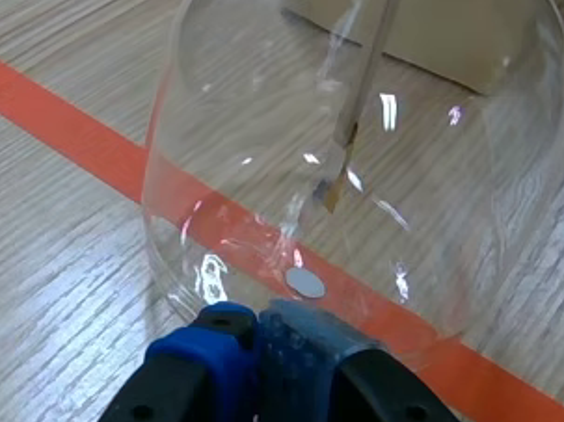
Tell me: the surface at (32, 21) or the surface at (548, 264), which is nearer the camera?
The surface at (548, 264).
Between the surface at (341, 398) and the surface at (12, 183), what's the distance, in centimeters?
Approx. 14.4 cm.
Is the surface at (12, 183) nearer the camera than the surface at (341, 398), or is it the reverse?
The surface at (341, 398).
Camera distance of the surface at (64, 99), in centimeters?
Approx. 24.9 cm.
Quick one: depth of the surface at (363, 225), in centimeters?
Approx. 22.5 cm.
Depth of the surface at (133, 99) from the viewer, in centimeters?
Approx. 25.4 cm.
Now find how far the surface at (133, 99) is from the surface at (363, 225). [centimeters]
Approx. 9.2 cm.
